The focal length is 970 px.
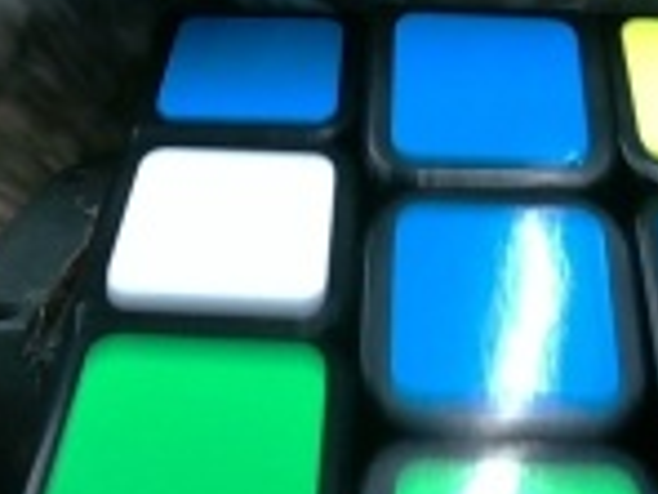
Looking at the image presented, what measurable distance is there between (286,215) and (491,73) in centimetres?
2.3

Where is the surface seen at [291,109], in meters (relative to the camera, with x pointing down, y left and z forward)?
(-0.012, 0.003, 0.084)

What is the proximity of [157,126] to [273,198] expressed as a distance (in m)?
0.013

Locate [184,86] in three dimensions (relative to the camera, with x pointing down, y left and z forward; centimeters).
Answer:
(-1.4, 1.3, 8.6)

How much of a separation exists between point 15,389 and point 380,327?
0.096 ft

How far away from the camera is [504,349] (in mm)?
69

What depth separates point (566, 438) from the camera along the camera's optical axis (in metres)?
0.065

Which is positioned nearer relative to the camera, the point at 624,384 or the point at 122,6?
the point at 624,384

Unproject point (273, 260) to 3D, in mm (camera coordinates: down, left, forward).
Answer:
(1, 4, 75)

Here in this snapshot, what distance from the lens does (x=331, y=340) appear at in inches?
2.78

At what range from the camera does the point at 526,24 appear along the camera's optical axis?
88 mm

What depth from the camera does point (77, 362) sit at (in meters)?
0.070

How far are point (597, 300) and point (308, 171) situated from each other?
0.026m

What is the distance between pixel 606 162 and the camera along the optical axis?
0.259ft

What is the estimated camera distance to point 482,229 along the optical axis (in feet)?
0.248

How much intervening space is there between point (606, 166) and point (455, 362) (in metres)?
0.023

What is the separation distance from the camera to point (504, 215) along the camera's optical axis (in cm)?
7.6

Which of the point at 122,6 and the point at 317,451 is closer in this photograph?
the point at 317,451

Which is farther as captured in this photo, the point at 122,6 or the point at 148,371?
the point at 122,6

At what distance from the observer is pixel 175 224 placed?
0.077 m

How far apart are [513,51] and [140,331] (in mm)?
41
